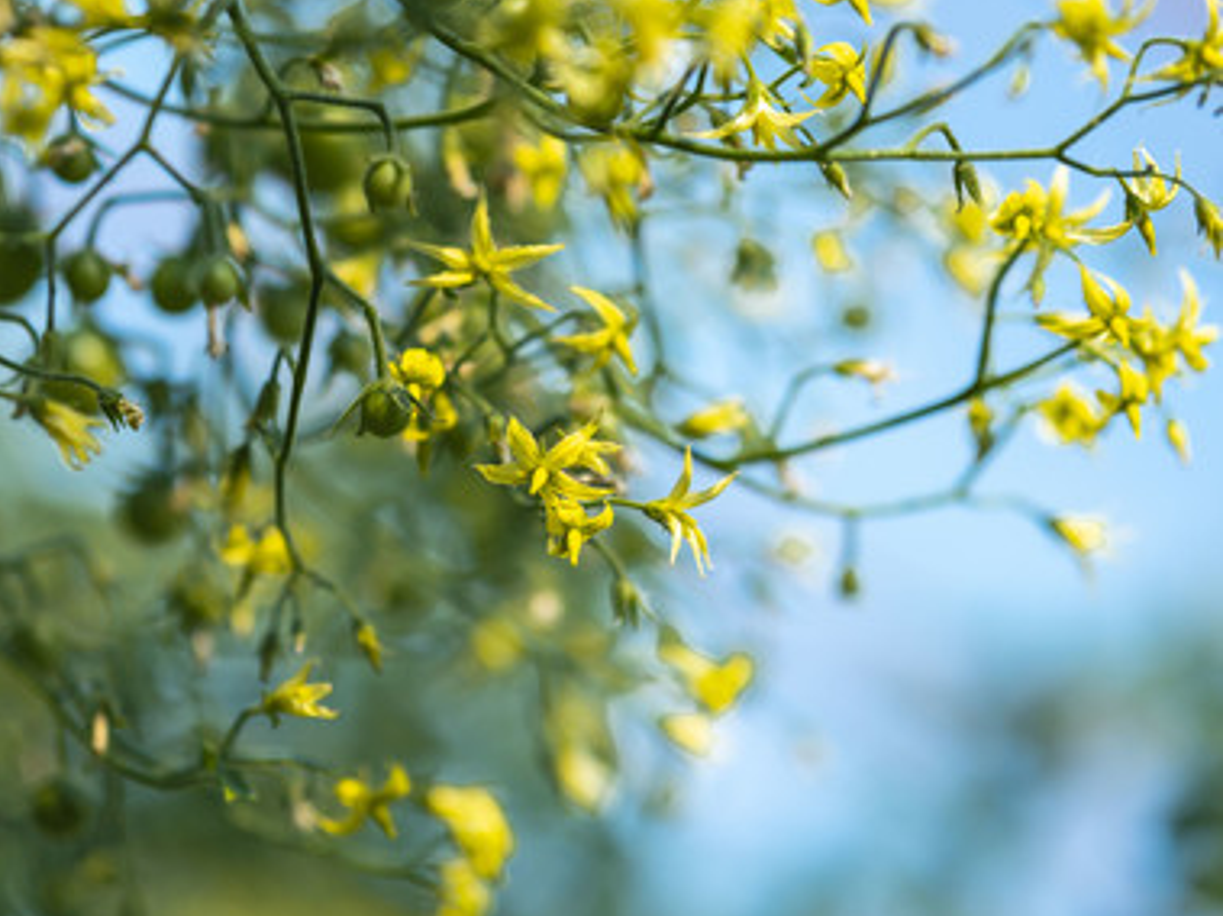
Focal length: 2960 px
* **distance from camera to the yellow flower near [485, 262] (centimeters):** 40
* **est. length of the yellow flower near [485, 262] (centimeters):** 2
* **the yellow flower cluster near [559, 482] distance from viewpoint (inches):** 16
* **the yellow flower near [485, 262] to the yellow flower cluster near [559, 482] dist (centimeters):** 3
